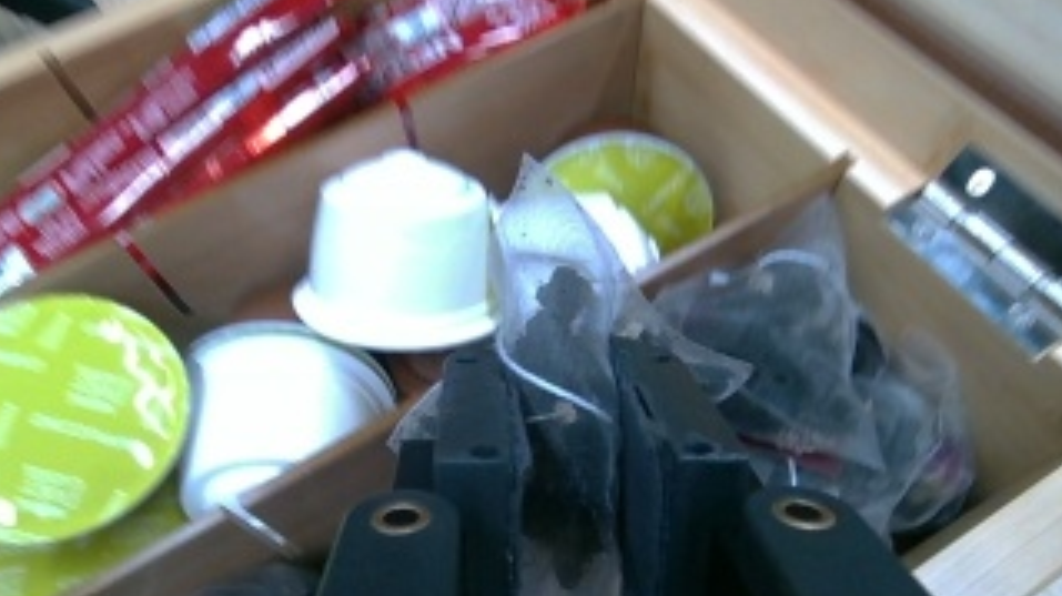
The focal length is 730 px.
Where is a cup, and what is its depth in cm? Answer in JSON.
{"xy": [391, 294], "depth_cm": 15.5}
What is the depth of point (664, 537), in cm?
7.7
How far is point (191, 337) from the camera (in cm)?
18.6
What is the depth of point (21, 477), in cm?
13.7
